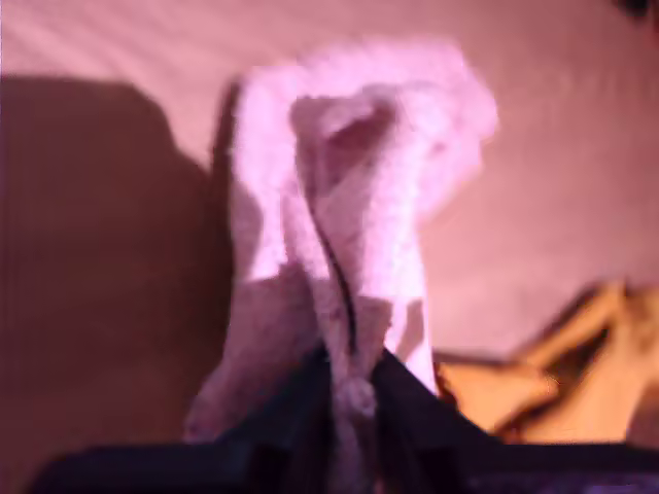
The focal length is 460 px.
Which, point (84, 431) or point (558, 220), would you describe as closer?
point (84, 431)

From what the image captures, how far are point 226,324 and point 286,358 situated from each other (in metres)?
0.045

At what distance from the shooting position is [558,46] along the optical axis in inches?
12.42

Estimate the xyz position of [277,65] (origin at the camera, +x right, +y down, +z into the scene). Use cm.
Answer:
(-2.4, -7.7, 19.2)

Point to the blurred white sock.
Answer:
[351, 185]

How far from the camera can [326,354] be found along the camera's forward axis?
11.9 cm

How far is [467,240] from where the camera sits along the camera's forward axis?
24.4 cm

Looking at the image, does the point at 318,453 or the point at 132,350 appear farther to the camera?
the point at 132,350

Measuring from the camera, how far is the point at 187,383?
159mm

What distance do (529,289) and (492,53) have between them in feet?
0.458

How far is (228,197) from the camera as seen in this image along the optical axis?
0.571ft

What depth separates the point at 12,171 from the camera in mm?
138

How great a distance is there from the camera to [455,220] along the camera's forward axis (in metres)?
0.241

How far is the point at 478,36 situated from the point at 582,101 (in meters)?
0.107

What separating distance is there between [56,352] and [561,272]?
0.879ft

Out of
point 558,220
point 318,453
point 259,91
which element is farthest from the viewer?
point 558,220

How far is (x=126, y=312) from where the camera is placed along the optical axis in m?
0.151

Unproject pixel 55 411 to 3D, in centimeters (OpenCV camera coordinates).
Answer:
(-8.3, 4.6, 13.7)
